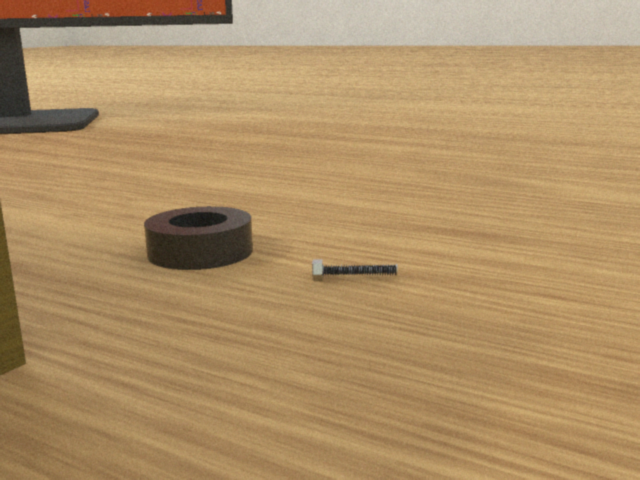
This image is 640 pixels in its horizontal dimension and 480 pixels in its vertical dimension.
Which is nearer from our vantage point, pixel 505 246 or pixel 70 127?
pixel 505 246

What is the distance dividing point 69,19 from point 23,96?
0.385 feet

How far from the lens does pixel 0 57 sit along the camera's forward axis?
0.893 meters

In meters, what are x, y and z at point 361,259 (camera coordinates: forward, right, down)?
(0.374, 0.022, 0.010)

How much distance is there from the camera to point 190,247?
359 mm

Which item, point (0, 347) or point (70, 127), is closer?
point (0, 347)

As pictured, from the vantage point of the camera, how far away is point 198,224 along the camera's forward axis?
0.401 m

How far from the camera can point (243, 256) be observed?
0.376 m

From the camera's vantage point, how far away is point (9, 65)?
897 millimetres

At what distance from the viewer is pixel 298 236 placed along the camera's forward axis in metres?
0.416

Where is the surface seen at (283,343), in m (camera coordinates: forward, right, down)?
(0.278, -0.014, 0.041)

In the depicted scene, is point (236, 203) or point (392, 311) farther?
point (236, 203)

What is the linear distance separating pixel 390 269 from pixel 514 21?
3.145 metres

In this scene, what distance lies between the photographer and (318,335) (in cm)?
28.4

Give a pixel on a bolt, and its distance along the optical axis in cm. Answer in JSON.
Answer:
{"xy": [324, 271], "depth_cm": 34.2}

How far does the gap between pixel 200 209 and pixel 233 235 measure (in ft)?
0.156

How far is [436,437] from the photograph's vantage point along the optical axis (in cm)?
21.3

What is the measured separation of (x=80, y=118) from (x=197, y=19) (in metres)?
0.196
